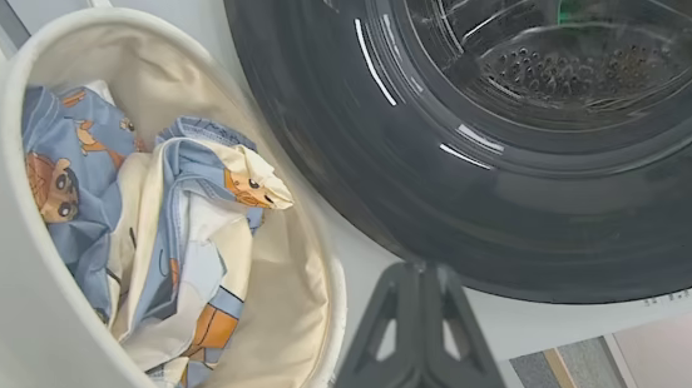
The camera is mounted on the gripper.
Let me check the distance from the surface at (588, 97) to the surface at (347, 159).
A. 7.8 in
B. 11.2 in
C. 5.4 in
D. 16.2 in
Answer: A.
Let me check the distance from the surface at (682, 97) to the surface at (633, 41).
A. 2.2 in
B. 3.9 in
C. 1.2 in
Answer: A.
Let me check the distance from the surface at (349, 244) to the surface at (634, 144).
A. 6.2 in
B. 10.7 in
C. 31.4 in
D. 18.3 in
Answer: B.
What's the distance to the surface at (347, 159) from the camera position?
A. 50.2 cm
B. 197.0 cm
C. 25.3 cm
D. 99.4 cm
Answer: A.
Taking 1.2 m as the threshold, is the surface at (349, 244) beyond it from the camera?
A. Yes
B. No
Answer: B.
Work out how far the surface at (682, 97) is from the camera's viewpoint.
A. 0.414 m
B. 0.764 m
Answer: A.
